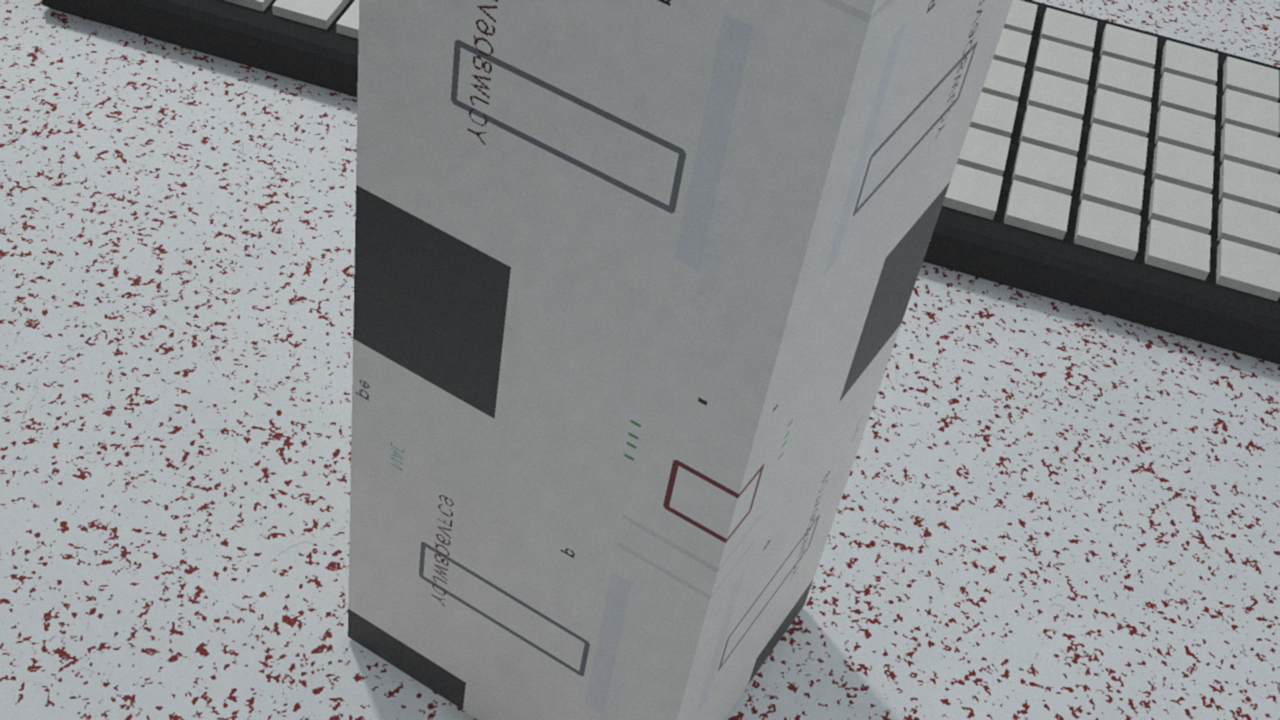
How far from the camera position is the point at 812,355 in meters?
0.236

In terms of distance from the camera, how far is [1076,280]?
42.3cm

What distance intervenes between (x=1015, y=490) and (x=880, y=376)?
0.327ft

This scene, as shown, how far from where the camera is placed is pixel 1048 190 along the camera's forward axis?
43.7 centimetres

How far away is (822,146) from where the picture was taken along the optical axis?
193 mm

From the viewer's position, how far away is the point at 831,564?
1.168ft

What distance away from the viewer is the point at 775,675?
333 millimetres

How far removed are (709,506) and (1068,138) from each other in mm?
256

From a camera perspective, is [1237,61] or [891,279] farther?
[1237,61]

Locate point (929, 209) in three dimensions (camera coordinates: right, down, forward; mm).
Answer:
(47, -24, 261)

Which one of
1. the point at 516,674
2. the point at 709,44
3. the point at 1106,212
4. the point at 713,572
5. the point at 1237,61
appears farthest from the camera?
the point at 1237,61

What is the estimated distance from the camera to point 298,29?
17.63 inches

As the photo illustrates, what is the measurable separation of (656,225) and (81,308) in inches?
8.36

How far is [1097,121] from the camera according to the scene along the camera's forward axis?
1.529 ft

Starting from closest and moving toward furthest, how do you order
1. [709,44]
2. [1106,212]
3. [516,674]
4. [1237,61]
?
[709,44], [516,674], [1106,212], [1237,61]

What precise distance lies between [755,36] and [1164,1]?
1.342 ft

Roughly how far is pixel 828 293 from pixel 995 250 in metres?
0.210

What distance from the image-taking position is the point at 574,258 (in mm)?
227

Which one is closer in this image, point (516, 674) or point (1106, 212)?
point (516, 674)

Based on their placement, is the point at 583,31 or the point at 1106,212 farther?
the point at 1106,212

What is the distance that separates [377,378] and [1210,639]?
7.82 inches

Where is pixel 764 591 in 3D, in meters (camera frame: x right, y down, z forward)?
(0.023, 0.042, 0.294)

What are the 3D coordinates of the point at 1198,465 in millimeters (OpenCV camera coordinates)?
(136, 26, 394)
